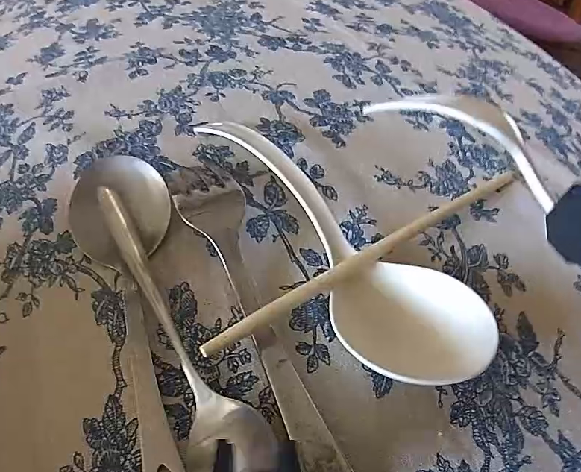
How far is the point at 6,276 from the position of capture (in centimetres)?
16.5

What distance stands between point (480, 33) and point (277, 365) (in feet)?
1.336

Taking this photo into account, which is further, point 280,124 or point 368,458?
point 280,124

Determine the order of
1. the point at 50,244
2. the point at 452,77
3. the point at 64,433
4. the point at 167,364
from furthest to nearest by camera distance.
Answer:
the point at 452,77 → the point at 50,244 → the point at 167,364 → the point at 64,433

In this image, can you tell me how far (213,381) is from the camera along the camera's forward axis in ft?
0.473

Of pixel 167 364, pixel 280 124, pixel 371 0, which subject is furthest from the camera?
pixel 371 0

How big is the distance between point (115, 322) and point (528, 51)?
0.457m

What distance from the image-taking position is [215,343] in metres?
0.138

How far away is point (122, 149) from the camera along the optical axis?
8.73 inches

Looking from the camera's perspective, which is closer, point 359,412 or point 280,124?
point 359,412

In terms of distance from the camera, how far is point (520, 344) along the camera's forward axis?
0.548 feet

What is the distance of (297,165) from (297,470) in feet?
0.501

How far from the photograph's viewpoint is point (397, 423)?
5.52 inches

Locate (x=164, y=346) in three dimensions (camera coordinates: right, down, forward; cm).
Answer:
(-4.4, 3.7, 15.1)

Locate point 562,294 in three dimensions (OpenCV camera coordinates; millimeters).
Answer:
(128, 21, 188)

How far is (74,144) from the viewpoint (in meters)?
0.221

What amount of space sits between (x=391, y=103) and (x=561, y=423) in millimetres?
198

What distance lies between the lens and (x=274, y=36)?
325 millimetres

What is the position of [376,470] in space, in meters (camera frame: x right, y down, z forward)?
(0.028, 0.072, 0.129)

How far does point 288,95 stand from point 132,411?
7.83 inches

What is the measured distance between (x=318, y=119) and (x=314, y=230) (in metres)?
0.086

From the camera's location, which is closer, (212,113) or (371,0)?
(212,113)

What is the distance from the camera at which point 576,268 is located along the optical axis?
0.201 metres
